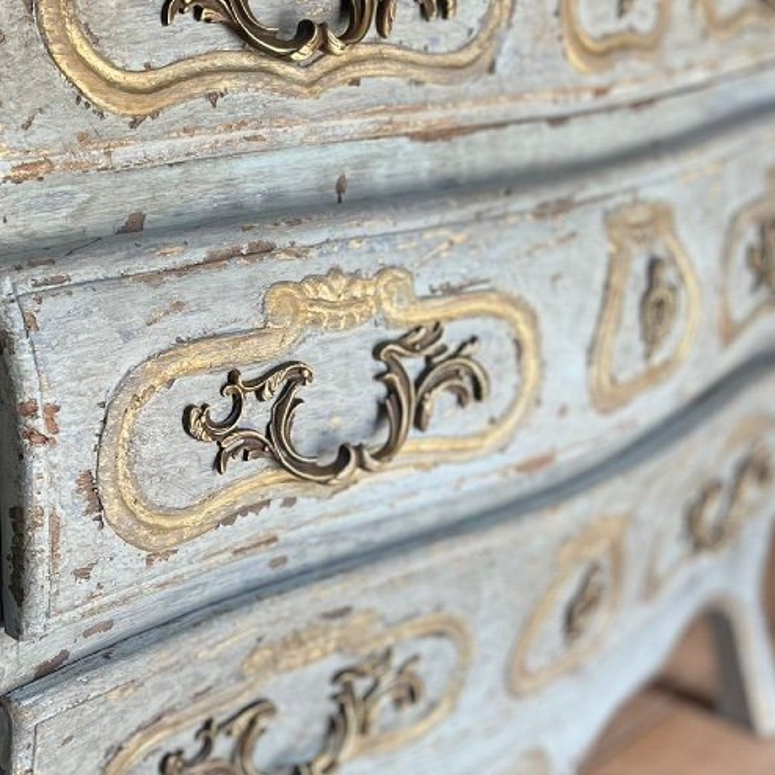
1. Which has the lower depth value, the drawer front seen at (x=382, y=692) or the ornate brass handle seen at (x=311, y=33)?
The ornate brass handle
